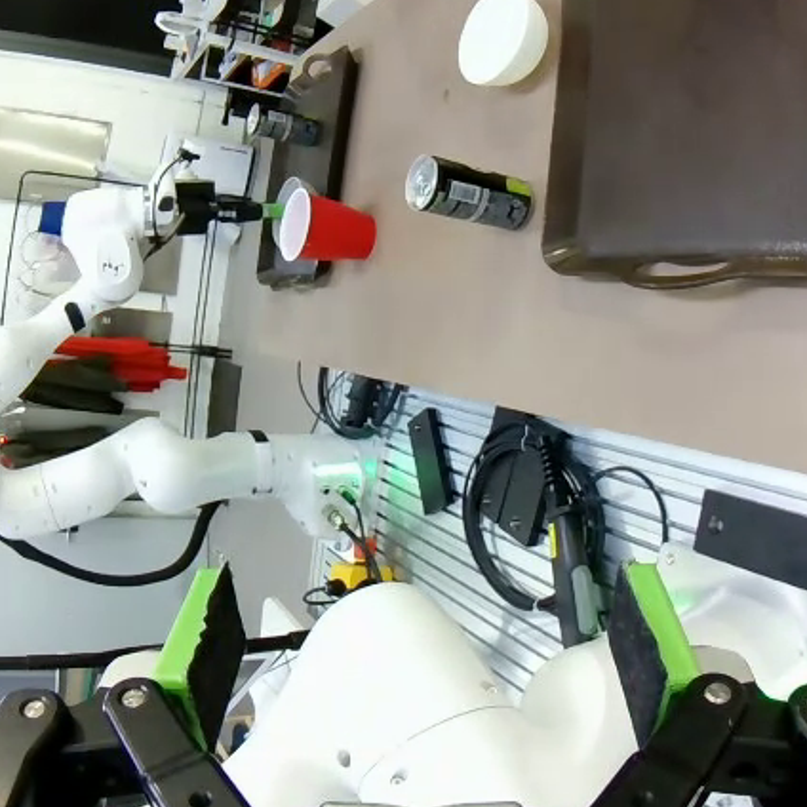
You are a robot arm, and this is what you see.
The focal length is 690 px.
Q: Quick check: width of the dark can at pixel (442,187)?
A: About 4.8cm across.
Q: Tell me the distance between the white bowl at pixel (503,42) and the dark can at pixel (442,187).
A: Approximately 17.5cm.
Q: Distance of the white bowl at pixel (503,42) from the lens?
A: Depth: 61.5cm.
